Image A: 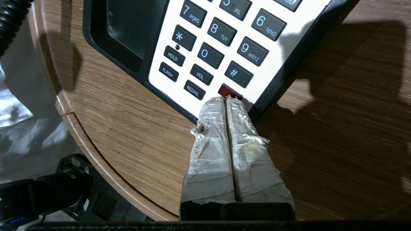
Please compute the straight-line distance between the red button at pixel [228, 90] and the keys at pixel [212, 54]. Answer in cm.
2.2
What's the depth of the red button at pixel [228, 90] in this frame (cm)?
11.7
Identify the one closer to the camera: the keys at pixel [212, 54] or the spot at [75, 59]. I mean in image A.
keys at pixel [212, 54]
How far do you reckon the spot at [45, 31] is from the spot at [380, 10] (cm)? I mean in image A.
27.7
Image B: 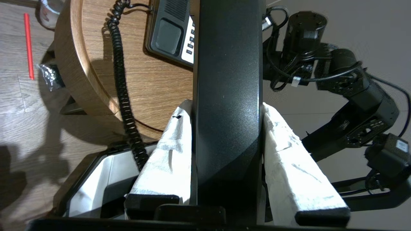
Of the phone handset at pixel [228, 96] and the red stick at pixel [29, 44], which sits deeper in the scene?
red stick
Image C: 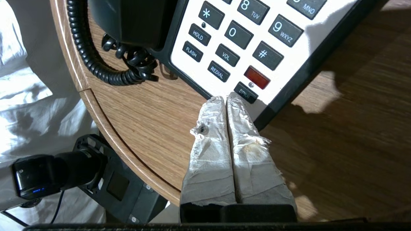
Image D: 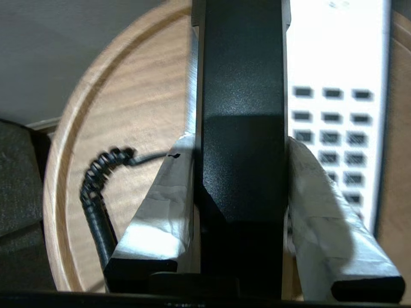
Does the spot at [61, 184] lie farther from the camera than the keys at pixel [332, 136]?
Yes
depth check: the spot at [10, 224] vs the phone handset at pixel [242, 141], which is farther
spot at [10, 224]
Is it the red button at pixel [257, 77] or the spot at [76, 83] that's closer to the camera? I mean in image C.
red button at pixel [257, 77]
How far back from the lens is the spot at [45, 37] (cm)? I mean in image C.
47.9
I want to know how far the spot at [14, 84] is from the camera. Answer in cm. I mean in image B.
71.4
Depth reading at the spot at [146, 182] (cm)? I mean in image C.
24.6
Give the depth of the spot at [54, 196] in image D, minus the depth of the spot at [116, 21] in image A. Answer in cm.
9.1
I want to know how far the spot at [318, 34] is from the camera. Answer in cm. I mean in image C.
9.1
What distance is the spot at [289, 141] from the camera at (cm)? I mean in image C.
14.7
